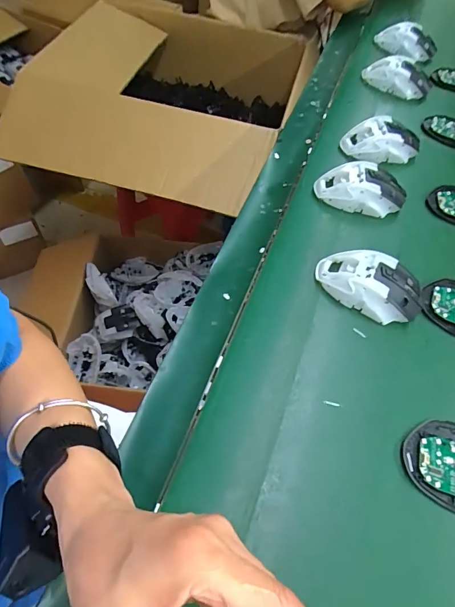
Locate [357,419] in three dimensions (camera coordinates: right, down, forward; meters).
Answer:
(0.122, 0.108, 0.357)

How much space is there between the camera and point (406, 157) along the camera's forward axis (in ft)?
1.82

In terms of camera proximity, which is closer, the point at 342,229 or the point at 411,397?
the point at 411,397

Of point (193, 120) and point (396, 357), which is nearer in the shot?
point (396, 357)

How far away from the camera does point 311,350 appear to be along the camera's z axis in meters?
0.39

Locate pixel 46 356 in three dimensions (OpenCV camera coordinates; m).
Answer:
(-0.148, 0.043, 0.312)

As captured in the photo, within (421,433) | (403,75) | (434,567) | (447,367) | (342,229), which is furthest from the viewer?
(403,75)

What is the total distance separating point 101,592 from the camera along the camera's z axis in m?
0.17

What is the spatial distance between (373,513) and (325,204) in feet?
1.18

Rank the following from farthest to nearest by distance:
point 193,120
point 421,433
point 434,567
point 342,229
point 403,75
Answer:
point 193,120 > point 403,75 > point 342,229 > point 421,433 > point 434,567

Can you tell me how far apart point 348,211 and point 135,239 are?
1.883ft

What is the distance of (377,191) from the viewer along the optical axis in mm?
483

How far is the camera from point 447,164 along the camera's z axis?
0.56 m

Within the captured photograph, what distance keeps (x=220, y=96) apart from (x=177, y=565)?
1022 mm

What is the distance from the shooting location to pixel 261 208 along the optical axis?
49.0 cm

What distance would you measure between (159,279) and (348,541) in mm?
620

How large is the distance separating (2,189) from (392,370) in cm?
112.2

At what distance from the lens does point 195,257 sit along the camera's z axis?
87.8 centimetres

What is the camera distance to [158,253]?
36.87 inches

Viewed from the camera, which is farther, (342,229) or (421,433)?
(342,229)

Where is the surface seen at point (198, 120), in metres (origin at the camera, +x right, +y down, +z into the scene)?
(-0.056, -0.348, 0.722)

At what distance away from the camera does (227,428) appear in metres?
0.35

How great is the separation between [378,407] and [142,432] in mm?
220
